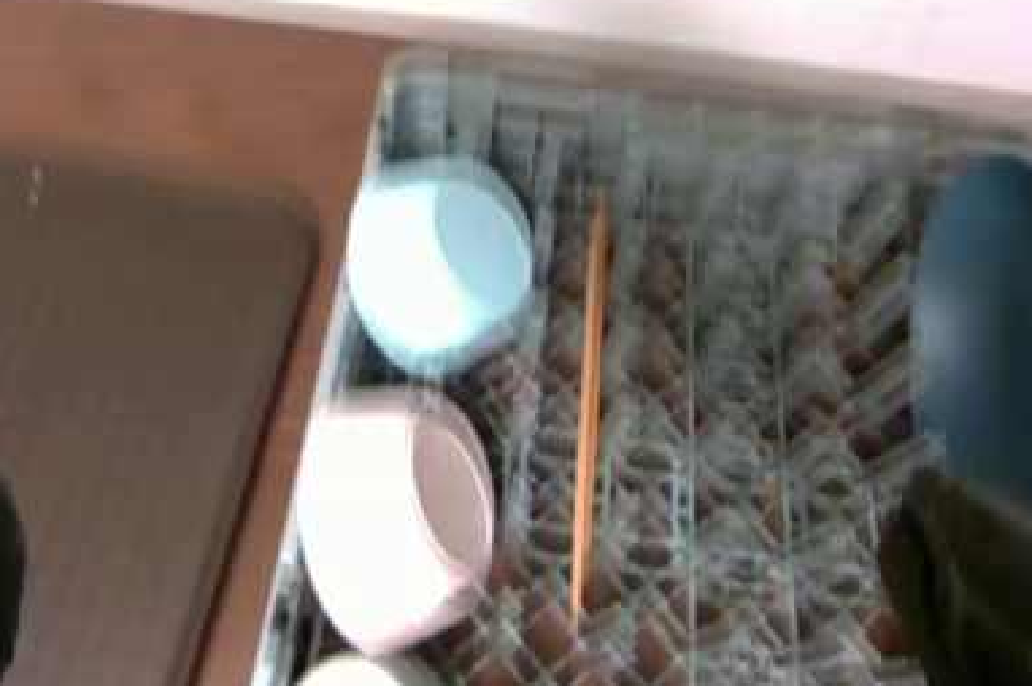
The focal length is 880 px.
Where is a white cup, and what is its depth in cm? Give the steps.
Pixel: (398, 498)
Edge pixels: (395, 387), (395, 649)
Apparent span = 649 - 387 = 262 px
True span: about 12.4 cm
Distance = focal length * true span / apparent span = 880 * 12.4 / 262 = 41.6 cm
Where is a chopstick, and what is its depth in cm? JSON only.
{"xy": [601, 203], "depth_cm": 61.5}
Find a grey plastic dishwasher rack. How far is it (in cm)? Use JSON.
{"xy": [763, 449], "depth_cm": 53.0}
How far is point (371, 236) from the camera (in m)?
0.49
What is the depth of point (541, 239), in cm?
60.3
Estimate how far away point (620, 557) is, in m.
0.50
